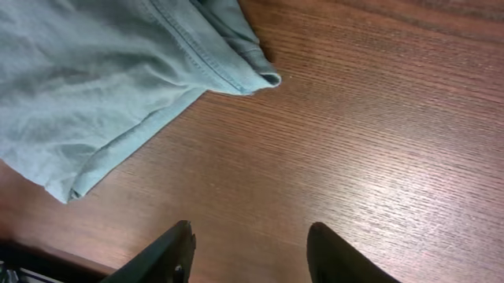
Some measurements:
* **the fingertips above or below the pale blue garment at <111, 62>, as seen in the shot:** Below
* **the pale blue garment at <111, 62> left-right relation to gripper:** Left
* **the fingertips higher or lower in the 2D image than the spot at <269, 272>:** Higher
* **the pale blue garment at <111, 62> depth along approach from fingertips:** 12 cm
